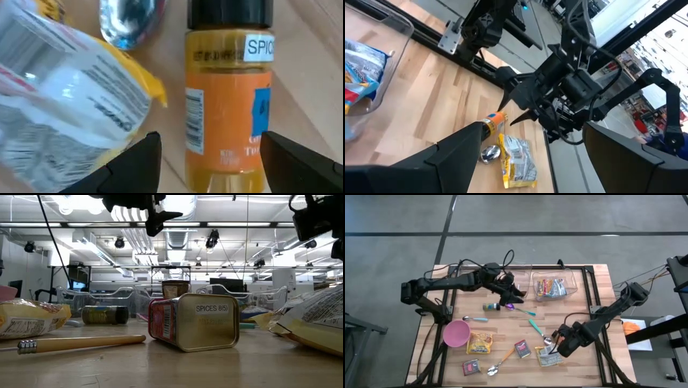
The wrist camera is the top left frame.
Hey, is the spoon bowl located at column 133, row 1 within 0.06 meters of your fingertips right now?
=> nope
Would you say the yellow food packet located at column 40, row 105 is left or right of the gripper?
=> left
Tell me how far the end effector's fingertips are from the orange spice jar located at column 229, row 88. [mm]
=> 27 millimeters
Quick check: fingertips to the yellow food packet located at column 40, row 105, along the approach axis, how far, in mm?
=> 17 millimeters
